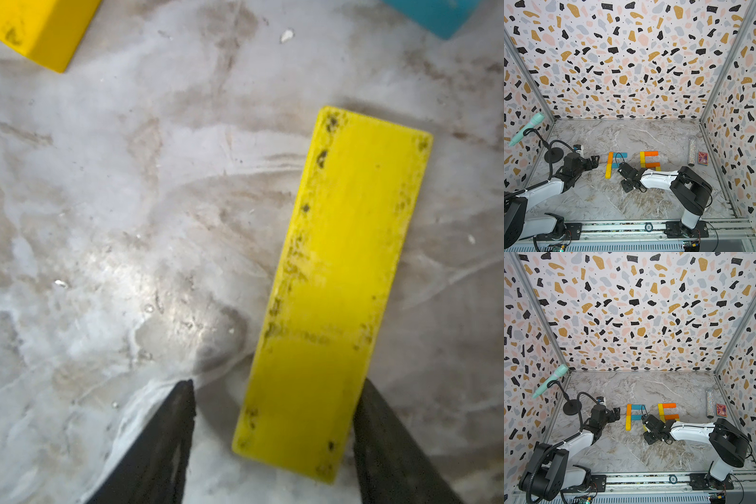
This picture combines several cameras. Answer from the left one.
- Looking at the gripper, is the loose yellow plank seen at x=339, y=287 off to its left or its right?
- Right
